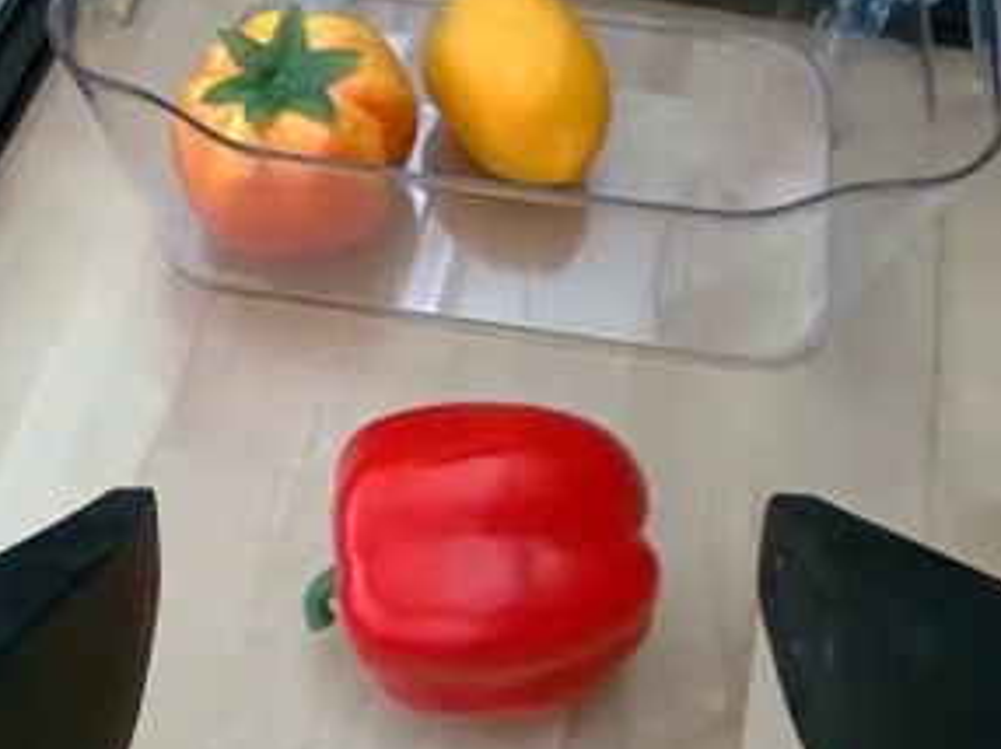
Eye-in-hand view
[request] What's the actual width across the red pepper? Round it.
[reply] Probably around 8 cm.
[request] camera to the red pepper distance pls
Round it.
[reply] Depth: 26 cm.
